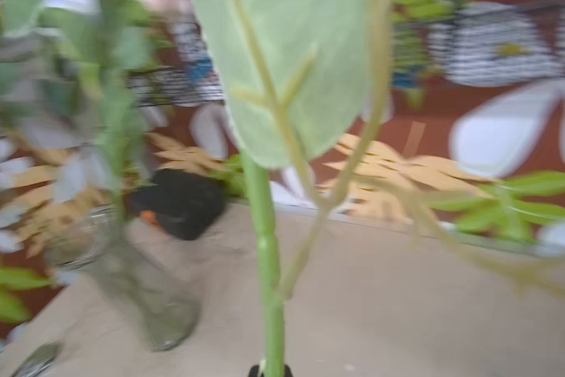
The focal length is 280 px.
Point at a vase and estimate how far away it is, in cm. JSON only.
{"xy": [91, 250], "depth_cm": 32.1}
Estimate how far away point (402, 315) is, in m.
0.38
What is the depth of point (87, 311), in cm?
55.6
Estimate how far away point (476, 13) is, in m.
0.28
